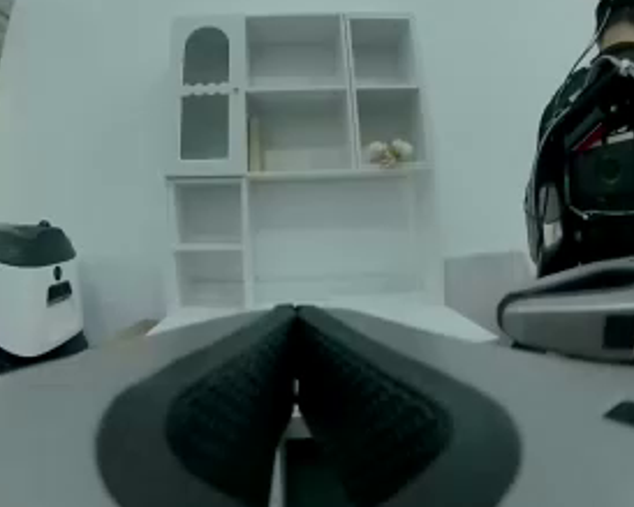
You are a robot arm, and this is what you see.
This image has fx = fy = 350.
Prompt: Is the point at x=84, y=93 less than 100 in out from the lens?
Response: Yes

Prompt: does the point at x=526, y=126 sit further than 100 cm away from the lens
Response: Yes

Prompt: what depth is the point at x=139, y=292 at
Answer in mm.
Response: 1449 mm

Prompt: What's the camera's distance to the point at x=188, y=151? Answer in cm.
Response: 114.8 cm

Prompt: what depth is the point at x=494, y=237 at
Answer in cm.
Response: 155.8 cm

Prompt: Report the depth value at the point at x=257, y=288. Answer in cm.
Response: 148.2 cm

